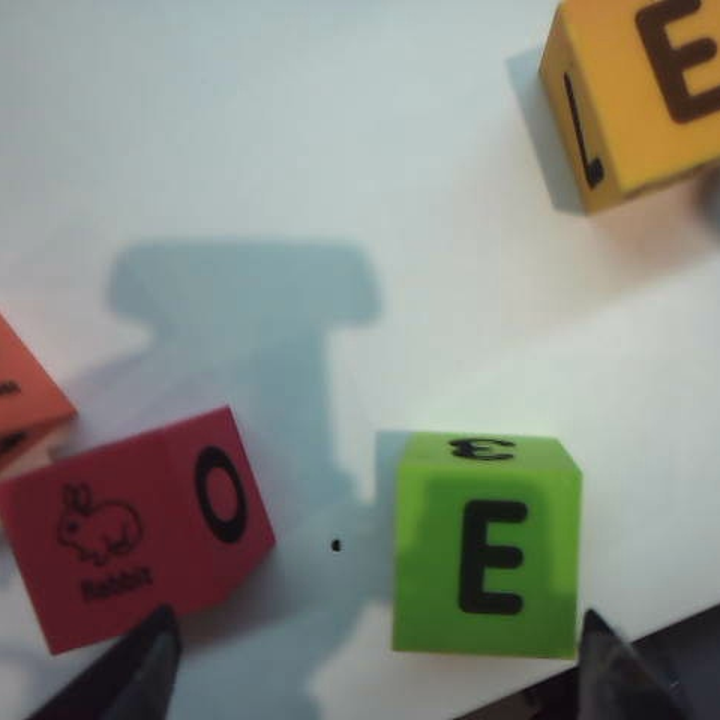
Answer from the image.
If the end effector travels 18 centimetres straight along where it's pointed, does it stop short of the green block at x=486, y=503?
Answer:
no
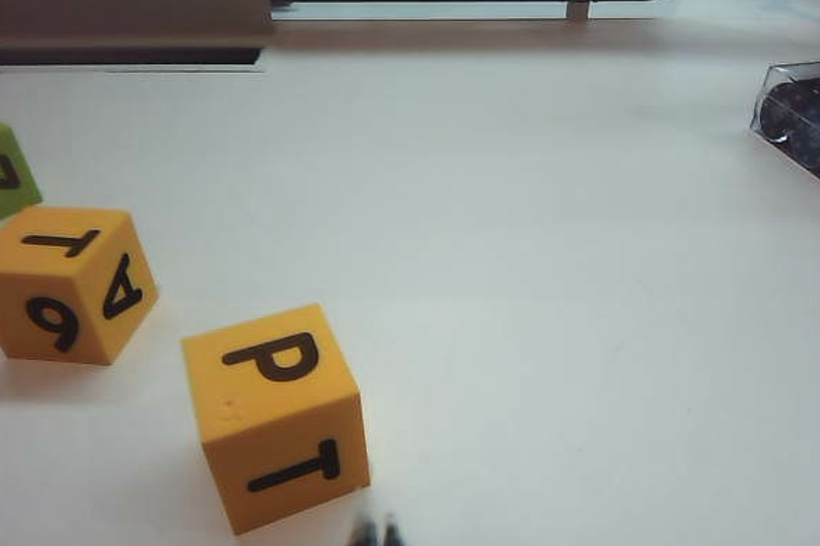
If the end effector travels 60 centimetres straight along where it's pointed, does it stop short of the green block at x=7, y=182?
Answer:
no
